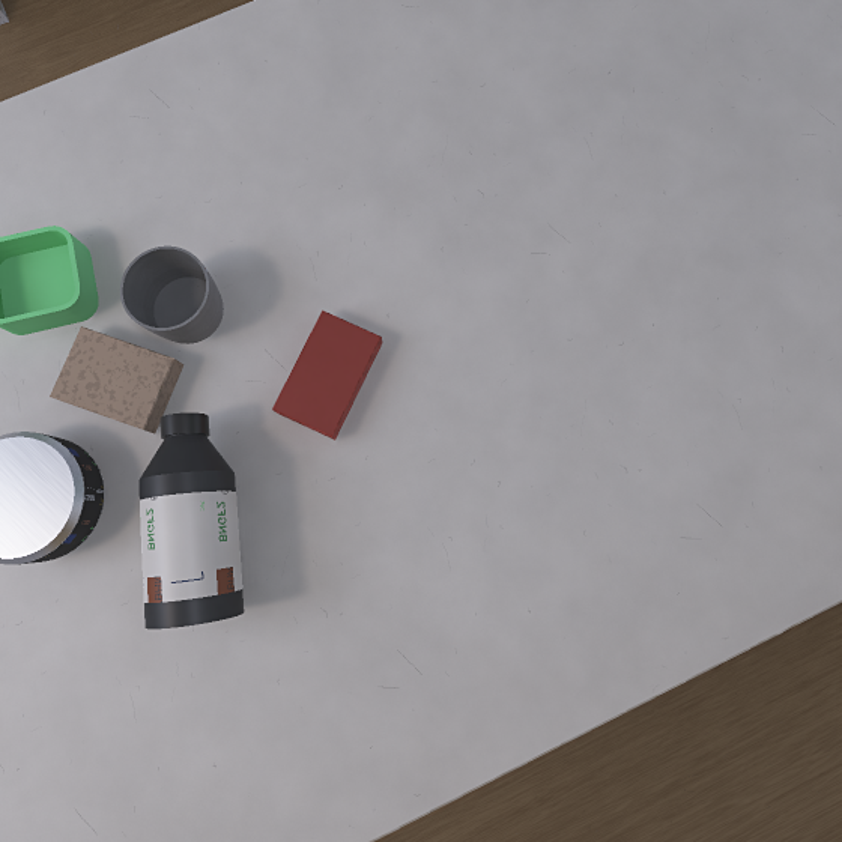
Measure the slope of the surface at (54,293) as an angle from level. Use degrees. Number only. 0
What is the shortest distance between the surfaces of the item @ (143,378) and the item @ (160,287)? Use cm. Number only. 1.1
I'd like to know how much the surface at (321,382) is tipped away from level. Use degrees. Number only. 0
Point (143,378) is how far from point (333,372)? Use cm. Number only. 12.9
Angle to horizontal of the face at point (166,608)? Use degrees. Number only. 14
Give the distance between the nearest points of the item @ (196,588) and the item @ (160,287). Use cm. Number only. 5.5
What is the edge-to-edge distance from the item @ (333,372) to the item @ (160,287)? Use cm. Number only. 6.5
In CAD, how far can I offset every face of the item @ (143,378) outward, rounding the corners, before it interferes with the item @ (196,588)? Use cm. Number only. 1.5
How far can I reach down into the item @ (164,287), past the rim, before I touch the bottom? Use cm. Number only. 4.1
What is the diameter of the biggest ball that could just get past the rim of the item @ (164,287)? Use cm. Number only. 5.5
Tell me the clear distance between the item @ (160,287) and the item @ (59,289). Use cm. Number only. 3.7
